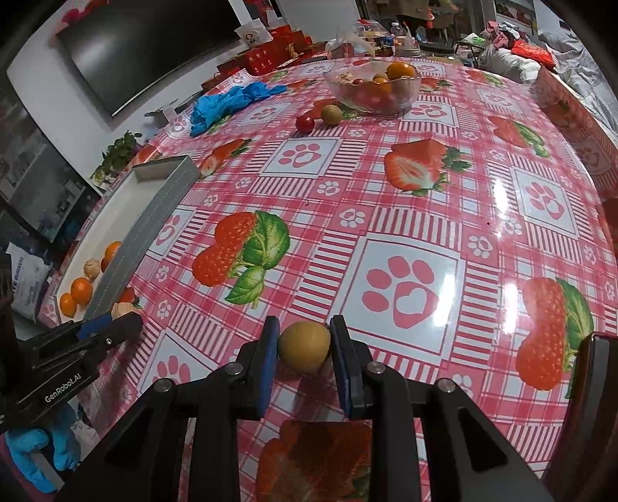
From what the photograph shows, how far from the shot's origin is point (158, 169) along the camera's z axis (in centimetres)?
30.8

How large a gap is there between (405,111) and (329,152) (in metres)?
0.13

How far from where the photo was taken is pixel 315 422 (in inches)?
4.26

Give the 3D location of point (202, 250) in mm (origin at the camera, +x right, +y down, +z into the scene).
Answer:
(-91, -12, 202)

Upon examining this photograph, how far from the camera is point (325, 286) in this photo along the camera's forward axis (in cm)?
15.0

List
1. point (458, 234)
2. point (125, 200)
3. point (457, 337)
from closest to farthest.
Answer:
1. point (457, 337)
2. point (458, 234)
3. point (125, 200)

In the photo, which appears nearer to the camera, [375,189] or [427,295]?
[427,295]

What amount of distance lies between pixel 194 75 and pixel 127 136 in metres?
0.95

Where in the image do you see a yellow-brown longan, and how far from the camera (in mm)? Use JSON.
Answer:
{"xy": [304, 346], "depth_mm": 100}

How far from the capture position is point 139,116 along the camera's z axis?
1.28 metres

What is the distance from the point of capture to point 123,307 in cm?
15.6

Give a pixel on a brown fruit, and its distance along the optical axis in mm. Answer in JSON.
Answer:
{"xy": [331, 114], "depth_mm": 233}

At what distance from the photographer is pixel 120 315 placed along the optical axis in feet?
0.50

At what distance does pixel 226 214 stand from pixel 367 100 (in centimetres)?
20.7

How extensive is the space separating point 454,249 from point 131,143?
1.94 meters

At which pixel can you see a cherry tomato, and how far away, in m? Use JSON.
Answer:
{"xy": [305, 122], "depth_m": 0.242}

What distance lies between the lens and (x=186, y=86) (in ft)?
5.00

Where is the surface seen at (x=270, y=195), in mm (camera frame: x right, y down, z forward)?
(-30, -63, 211)

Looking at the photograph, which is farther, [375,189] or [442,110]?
[442,110]

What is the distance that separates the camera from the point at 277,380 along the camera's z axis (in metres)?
0.13
